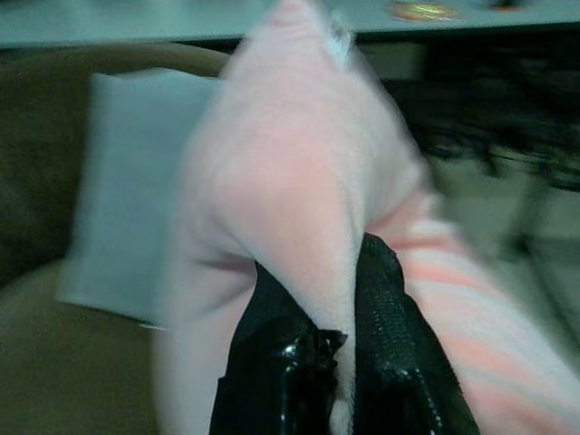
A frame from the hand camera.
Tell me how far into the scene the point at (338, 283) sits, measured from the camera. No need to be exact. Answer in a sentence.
I'd estimate 6 centimetres.

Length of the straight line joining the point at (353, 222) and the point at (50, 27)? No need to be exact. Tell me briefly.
About 114 centimetres apart.

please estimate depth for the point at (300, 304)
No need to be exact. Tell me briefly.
Roughly 6 centimetres.

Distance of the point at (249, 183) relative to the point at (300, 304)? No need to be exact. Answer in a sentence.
The distance is about 3 centimetres.

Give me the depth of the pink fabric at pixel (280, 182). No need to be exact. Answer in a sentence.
It's 8 centimetres away.

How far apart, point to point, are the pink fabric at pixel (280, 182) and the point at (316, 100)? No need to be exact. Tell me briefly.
Somewhere around 6 centimetres.

